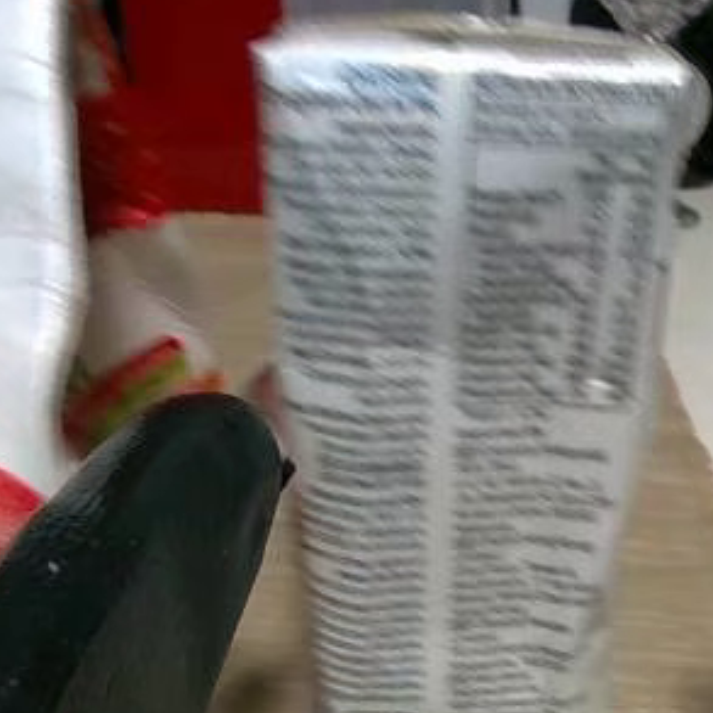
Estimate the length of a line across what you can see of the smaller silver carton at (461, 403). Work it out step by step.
True span ≈ 4.2 cm
Opposite edges: (288, 403), (650, 403)
Span in pixels = 650 − 288 = 362 px
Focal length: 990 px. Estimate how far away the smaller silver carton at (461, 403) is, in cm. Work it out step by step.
Distance = focal length × true span ÷ span in pixels = 990 × 4.2 ÷ 362 = 11.5 cm
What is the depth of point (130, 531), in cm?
7.0
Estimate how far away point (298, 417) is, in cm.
11.5
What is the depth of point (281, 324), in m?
0.111
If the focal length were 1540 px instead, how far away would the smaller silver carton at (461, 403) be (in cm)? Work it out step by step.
Distance = focal length × true span ÷ span in pixels = 1540 × 4.2 ÷ 362 = 17.9 cm
